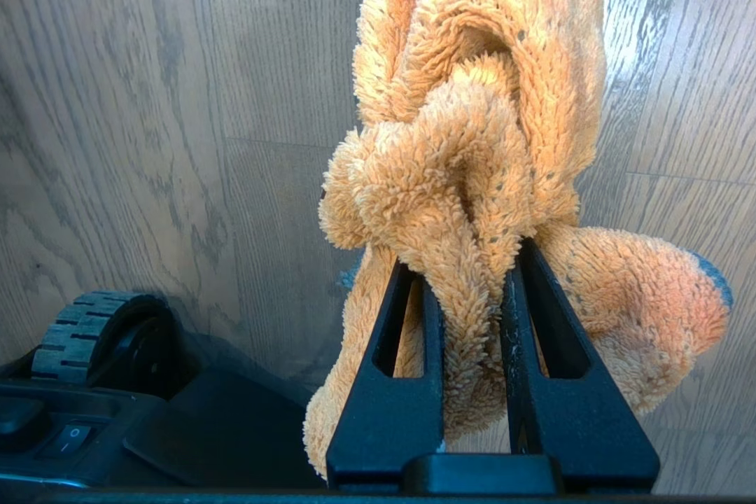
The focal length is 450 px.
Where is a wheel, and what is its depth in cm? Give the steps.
Location: (90, 327)
Opposite edges: (71, 304), (110, 356)
Size in pixels = √((110 − 71)² + (356 − 304)²) = 65 px
Physical size ≈ 6.2 cm
Depth = focal length × physical size ÷ size in pixels = 450 × 6.2 ÷ 65 = 42.9 cm
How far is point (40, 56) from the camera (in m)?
0.399
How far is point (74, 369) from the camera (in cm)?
38.7
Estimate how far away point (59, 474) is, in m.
0.279
